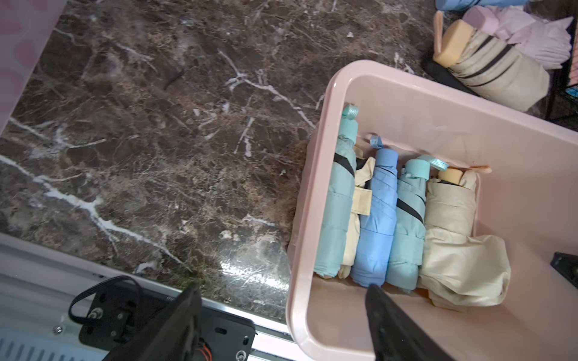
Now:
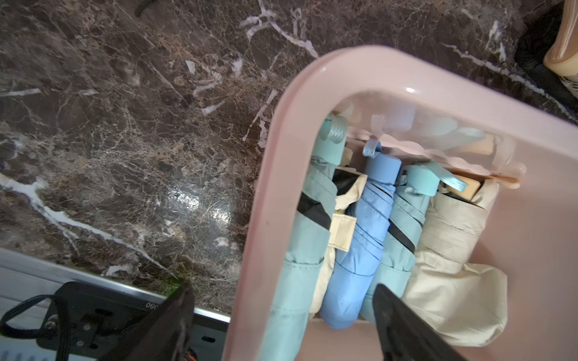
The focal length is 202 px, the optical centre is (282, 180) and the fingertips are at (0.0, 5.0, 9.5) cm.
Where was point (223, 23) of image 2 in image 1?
[215, 85]
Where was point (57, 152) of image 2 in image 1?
[111, 177]
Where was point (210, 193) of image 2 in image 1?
[214, 195]
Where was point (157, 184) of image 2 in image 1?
[176, 192]
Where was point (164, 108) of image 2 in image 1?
[180, 139]
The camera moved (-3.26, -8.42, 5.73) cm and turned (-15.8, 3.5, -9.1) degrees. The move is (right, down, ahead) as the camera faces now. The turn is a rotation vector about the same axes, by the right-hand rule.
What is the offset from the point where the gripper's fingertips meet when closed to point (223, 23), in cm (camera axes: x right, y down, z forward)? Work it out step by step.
Same point in image 1: (215, 85)
Lens distortion: small
Corrected for the turn = (215, 85) rotated by (15.8, -3.5, 9.1) degrees = (210, -13)
Shift in y = -13 − 23 = -36 px
Pixels from centre = -13 − 180 = -193 px
Depth = (focal length × move down − pixels from centre × move ahead) / shift = (202 × (-8.42) − (-193) × 5.73) / (-36) = (-1700.84 − (-1105.89)) / (-36) = -594.95 / (-36) = 16.5 cm
Right of the camera ≈ -4.8 cm
Down from the camera ≈ -12.0 cm
From the fingertips = (right, down, depth) − fingertips = (-4.8, -12.0, 16.5) − (0.0, 5.0, 9.5) = (-4.8, -17.0, 7.0) cm
Between the fingers? no
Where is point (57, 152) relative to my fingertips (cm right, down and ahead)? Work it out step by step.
Same point in image 1: (111, 177)
Lens distortion: small
Corrected for the turn = (111, 177) rotated by (15.8, -3.5, 9.1) degrees = (84, 86)
Shift in y = 86 − 152 = -66 px
Pixels from centre = 86 − 180 = -94 px
Depth = (focal length × move down − pixels from centre × move ahead) / shift = (202 × (-8.42) − (-94) × 5.73) / (-66) = (-1700.84 − (-538.62)) / (-66) = -1162.22 / (-66) = 17.6 cm
Right of the camera ≈ -19.7 cm
Down from the camera ≈ -2.3 cm
From the fingertips = (right, down, depth) − fingertips = (-19.7, -2.3, 17.6) − (0.0, 5.0, 9.5) = (-19.7, -7.3, 8.1) cm
Between the fingers? no
